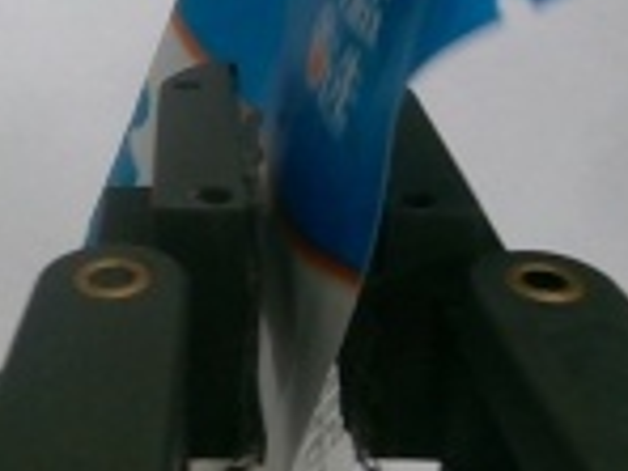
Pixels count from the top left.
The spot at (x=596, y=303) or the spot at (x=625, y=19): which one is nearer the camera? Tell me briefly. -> The spot at (x=596, y=303) is in front.
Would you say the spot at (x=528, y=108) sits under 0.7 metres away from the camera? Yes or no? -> Yes
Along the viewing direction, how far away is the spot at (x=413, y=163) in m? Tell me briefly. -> That's 0.095 metres.
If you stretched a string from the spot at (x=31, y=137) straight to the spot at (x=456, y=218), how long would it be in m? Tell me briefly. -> Estimated: 0.223 metres.
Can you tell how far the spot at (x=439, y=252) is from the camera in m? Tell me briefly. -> The camera is 0.085 metres from the spot at (x=439, y=252).
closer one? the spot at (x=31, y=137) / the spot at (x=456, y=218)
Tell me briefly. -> I'd say the spot at (x=456, y=218).
